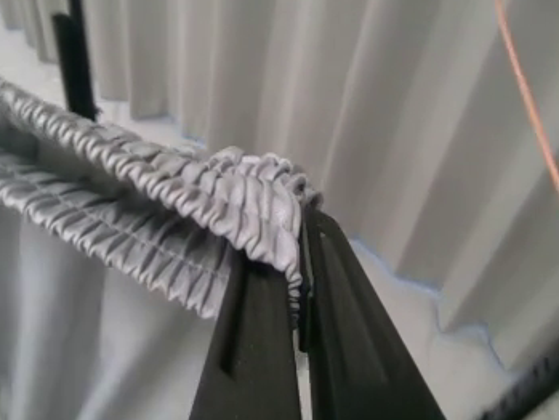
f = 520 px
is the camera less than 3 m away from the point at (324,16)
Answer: yes
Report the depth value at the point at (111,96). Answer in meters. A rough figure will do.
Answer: 1.9
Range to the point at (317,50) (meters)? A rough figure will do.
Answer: 1.3
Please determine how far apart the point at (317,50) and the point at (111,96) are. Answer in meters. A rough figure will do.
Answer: 0.9
